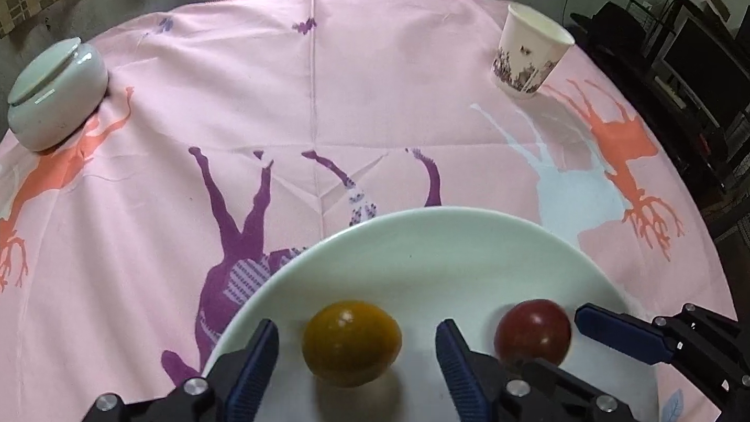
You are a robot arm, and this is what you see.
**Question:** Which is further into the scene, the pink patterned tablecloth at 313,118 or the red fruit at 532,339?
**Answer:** pink patterned tablecloth

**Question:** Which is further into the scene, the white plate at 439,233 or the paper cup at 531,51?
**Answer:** paper cup

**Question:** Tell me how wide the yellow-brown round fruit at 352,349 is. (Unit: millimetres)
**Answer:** 42

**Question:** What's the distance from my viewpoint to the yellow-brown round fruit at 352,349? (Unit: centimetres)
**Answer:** 12.1

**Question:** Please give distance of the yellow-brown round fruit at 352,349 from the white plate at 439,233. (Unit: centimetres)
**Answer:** 7.6

